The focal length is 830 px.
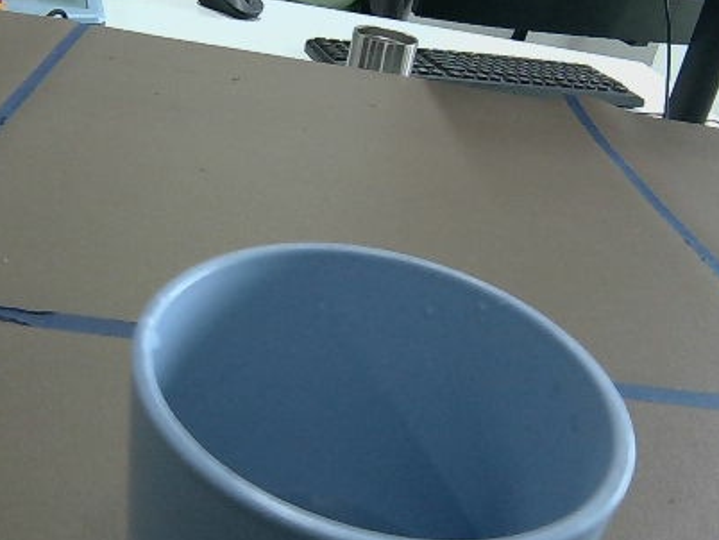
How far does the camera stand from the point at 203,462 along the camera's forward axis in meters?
0.106

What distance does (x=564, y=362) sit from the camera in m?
0.149

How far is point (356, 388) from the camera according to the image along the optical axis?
176 millimetres

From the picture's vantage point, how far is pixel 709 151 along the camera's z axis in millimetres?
666

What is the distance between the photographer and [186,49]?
62.9cm

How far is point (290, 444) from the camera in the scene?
0.592 feet

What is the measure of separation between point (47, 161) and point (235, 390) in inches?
11.55

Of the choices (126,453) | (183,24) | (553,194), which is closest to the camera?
(126,453)

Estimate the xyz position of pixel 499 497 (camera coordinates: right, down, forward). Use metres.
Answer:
(0.027, 0.044, 0.164)

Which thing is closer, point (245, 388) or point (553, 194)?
point (245, 388)

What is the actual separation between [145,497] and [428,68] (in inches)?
38.28

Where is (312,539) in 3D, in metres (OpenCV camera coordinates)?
(-0.006, 0.032, 0.100)

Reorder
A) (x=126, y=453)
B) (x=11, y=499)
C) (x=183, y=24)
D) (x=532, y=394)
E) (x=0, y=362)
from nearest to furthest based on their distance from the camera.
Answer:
(x=532, y=394)
(x=11, y=499)
(x=126, y=453)
(x=0, y=362)
(x=183, y=24)

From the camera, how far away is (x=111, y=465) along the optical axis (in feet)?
0.809

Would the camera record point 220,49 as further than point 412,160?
Yes

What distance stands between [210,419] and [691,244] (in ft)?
1.306

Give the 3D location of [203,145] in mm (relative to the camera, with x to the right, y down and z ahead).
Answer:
(-91, -72, 474)

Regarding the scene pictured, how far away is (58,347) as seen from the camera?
289 mm

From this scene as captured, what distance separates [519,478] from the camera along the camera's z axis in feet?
0.521

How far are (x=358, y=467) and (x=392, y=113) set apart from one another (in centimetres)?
44.3

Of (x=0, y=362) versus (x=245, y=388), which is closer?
(x=245, y=388)

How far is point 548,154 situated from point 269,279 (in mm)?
459

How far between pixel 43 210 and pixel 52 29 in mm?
297
